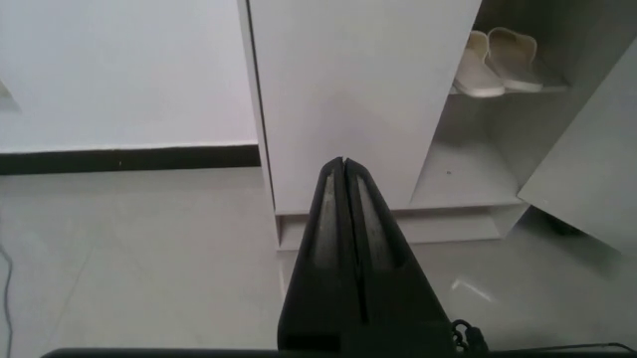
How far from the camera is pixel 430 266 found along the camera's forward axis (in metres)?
0.72

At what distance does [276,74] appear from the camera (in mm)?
390

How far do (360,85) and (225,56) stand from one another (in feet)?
1.22

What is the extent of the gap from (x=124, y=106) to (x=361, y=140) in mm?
565

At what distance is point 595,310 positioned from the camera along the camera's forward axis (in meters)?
0.67

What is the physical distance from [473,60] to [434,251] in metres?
0.41

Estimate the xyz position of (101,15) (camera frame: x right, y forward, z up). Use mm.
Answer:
(-392, 591, 302)

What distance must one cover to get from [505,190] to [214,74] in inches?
25.43

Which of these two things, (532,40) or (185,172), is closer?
(532,40)

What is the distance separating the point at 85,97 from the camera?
708 mm

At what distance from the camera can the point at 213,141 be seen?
32.17 inches

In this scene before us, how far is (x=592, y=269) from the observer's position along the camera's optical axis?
72.9 centimetres

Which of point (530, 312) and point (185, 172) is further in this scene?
point (185, 172)

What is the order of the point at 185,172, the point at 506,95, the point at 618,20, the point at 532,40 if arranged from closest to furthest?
the point at 618,20
the point at 532,40
the point at 506,95
the point at 185,172

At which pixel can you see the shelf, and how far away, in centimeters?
(550, 86), 53.4 centimeters

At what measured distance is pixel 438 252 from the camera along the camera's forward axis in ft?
2.44

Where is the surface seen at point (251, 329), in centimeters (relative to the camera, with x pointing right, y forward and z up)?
(-12.4, 61.4, -27.8)

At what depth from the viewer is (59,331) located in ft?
1.99
